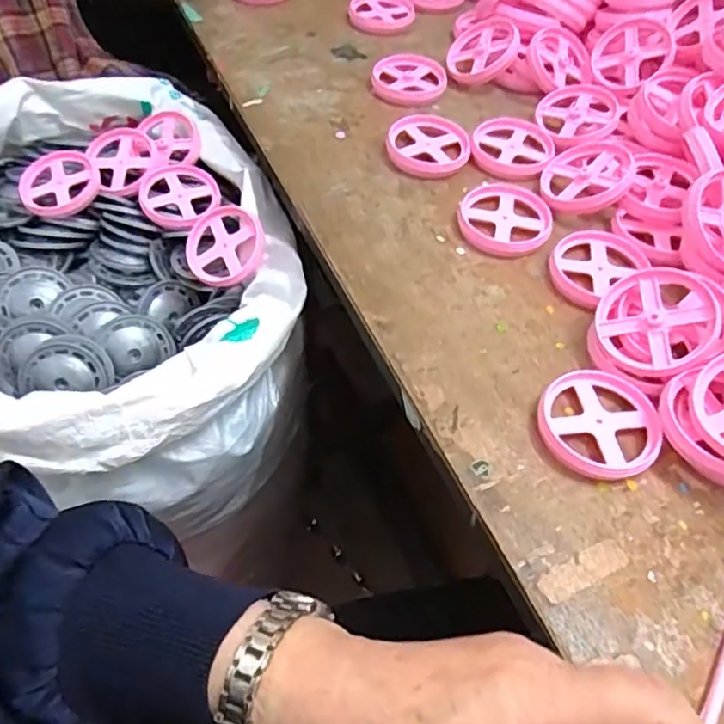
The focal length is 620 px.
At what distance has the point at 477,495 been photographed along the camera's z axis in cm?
31.9

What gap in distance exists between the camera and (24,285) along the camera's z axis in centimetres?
46.2

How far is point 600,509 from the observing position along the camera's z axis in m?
0.316

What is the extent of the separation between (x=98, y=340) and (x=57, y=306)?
0.050 meters

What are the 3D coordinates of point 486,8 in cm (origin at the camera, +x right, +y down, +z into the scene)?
(11.6, -33.1, 57.8)

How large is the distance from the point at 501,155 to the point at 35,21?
1.716 ft

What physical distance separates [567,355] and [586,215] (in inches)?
5.24

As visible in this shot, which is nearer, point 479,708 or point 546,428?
point 479,708

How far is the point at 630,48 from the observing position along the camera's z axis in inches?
21.04

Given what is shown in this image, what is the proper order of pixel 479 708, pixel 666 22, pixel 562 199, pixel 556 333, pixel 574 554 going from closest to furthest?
pixel 479 708 < pixel 574 554 < pixel 556 333 < pixel 562 199 < pixel 666 22

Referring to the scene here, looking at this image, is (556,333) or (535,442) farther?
(556,333)

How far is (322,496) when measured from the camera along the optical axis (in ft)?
3.384

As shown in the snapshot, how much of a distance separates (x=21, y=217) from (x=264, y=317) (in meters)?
0.237

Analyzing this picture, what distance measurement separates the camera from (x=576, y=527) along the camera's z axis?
1.018 feet

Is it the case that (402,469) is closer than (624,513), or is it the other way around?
(624,513)

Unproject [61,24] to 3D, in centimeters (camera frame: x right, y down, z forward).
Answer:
(-33.1, -37.1, 67.9)

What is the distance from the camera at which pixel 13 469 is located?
32.6cm

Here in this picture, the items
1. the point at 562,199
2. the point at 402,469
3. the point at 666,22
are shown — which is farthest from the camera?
the point at 402,469

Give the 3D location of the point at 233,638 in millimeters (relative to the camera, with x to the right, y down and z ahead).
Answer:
(-49, 105, 234)

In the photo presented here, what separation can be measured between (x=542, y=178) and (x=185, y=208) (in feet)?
0.953

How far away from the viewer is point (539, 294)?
1.334 ft

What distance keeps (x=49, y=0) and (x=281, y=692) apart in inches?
28.68

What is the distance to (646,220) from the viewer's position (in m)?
0.443
